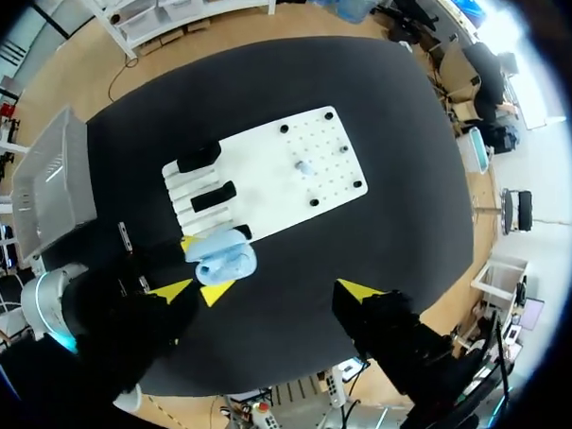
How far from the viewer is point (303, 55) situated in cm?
29.4

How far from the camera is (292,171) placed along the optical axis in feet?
0.964

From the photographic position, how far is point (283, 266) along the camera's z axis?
0.305m

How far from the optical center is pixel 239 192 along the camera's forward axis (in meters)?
0.282

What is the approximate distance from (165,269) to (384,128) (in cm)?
46.4

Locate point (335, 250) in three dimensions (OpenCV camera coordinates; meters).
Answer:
(0.081, 0.059, 0.318)

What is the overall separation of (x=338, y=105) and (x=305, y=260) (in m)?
0.273

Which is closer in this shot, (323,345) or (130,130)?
(130,130)

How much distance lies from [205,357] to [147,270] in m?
0.199

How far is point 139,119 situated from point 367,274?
1.630 feet

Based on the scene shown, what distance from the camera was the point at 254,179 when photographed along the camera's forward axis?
0.285 m

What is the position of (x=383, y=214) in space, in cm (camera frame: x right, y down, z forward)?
(17.6, 0.1, 33.1)

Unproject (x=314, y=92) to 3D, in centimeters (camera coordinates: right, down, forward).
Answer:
(5.3, -21.3, 30.1)

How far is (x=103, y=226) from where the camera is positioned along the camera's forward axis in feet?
0.818

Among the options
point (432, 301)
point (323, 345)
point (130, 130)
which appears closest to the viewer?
point (130, 130)

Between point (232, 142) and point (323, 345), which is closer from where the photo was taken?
point (232, 142)

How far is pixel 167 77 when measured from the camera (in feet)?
0.841

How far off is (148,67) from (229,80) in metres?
1.327

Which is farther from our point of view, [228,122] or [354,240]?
[354,240]

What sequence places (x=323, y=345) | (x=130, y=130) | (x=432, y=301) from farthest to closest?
(x=432, y=301) → (x=323, y=345) → (x=130, y=130)

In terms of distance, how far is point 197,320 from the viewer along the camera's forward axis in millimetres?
284

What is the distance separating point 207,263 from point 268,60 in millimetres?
351

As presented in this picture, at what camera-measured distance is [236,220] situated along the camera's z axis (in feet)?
0.930
